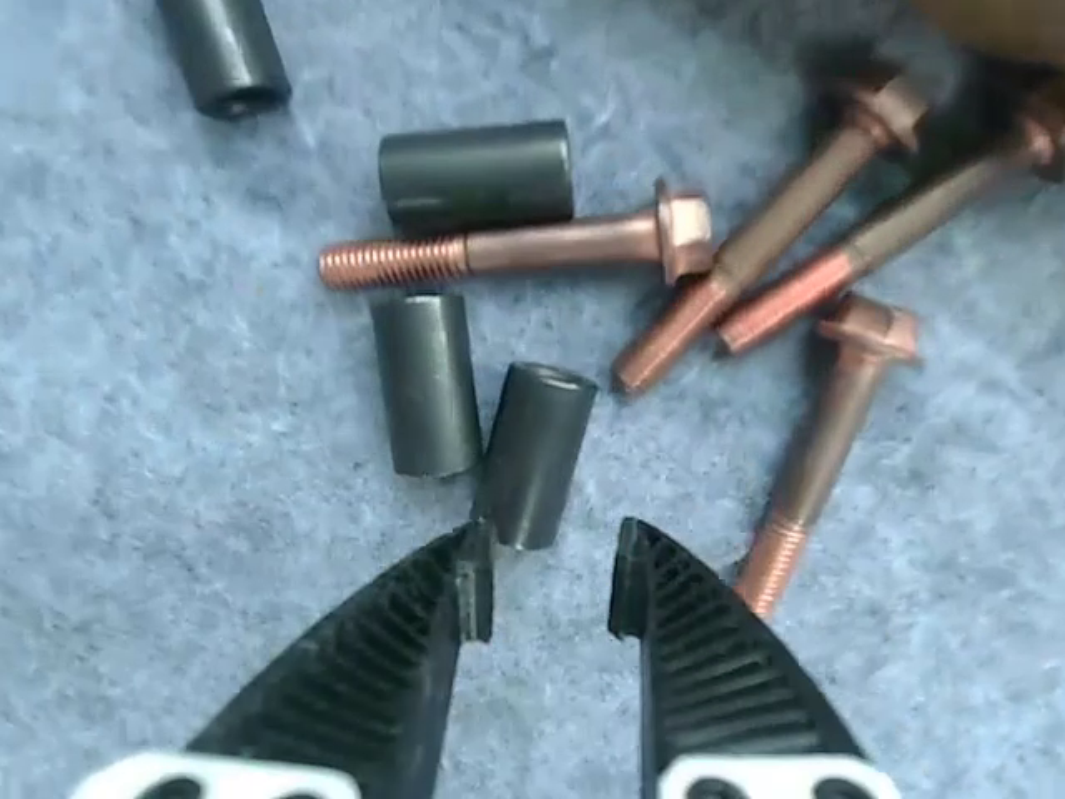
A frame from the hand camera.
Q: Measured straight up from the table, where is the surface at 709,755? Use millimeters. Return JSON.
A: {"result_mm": 81}
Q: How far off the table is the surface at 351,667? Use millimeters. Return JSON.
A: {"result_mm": 68}
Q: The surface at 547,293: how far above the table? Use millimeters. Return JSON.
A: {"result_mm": 0}
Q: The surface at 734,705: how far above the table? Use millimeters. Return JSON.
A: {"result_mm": 72}
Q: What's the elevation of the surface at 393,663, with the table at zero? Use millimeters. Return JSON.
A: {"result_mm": 67}
